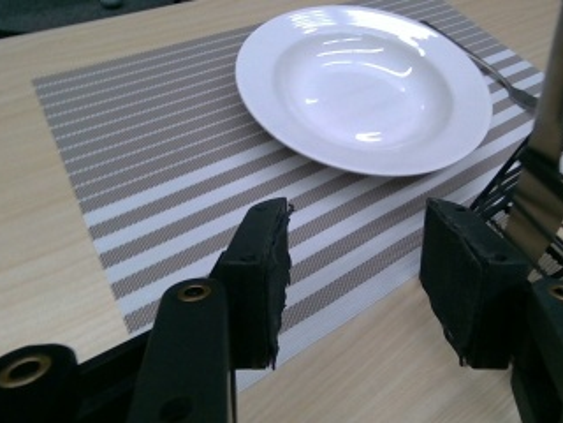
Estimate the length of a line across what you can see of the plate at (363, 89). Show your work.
True span ≈ 20.6 cm
Opposite edges: (238, 59), (489, 121)
Span in the image = √((489 - 238)² + (121 - 59)²) = 259 px
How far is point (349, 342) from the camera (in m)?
0.228
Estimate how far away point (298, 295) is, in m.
0.240
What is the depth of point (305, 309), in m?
0.236
